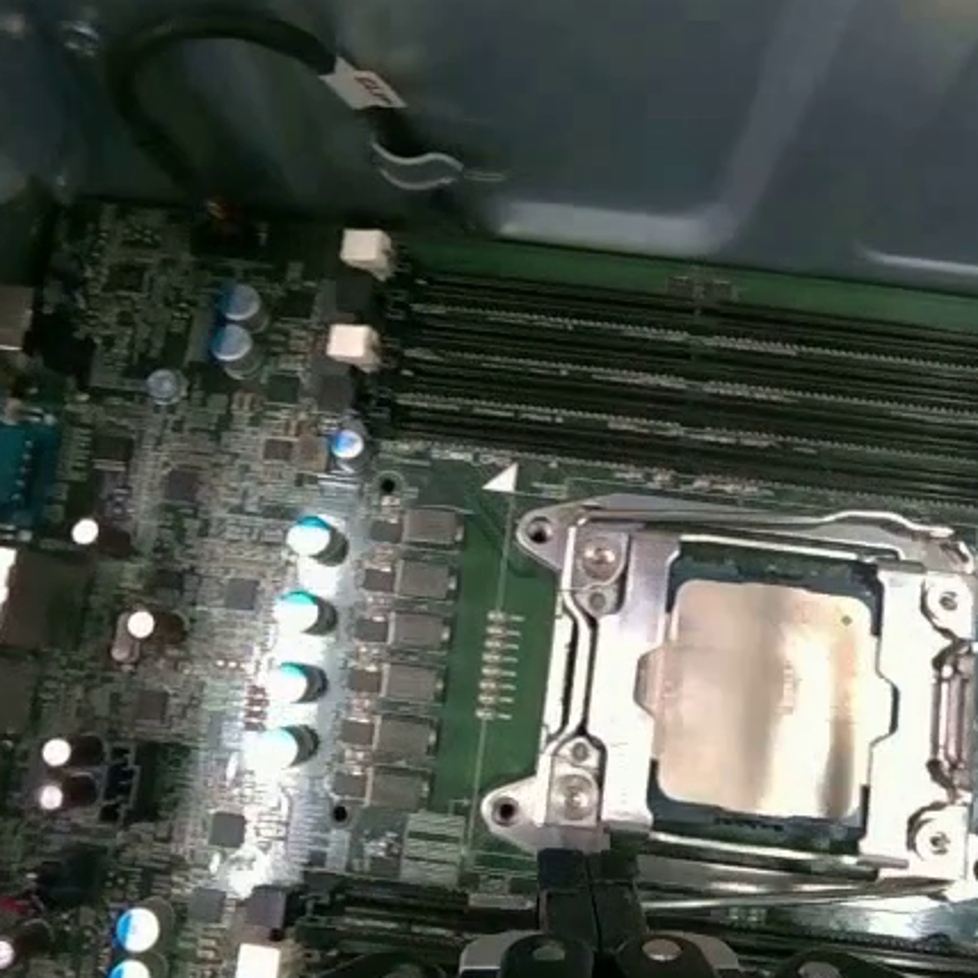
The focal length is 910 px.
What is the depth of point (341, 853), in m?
0.176
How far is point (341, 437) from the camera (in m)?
0.180
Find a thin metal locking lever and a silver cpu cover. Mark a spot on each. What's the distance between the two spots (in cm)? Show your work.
Thin metal locking lever: pixel (862, 519), depth: about 18.3 cm
Silver cpu cover: pixel (606, 670), depth: about 17.5 cm
Difference across the image: about 6.0 cm
Depth difference = 18.3 - 17.5 = 0.8 cm
Straight-line distance = sqrt(difference across the image^2 + depth difference^2) = sqrt(6.0^2 + 0.8^2) = 6.1 cm
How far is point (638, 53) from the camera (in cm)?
14.1
